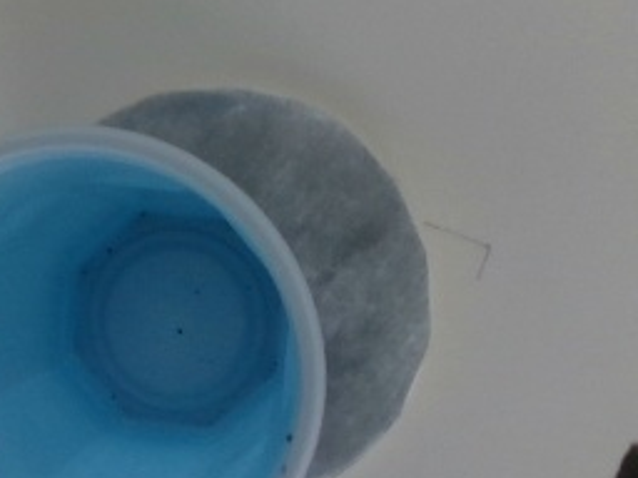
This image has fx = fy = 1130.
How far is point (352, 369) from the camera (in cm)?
24.4
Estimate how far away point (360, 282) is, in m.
0.248
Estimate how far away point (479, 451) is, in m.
0.250
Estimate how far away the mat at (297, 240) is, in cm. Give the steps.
True size ≈ 8.3 cm
Edge pixels: (215, 90), (395, 418)
Apparent size = √((395 − 215)² + (418 − 90)²) = 374 px
Distance = focal length × true size / apparent size = 1130 × 8.3 / 374 = 25.1 cm
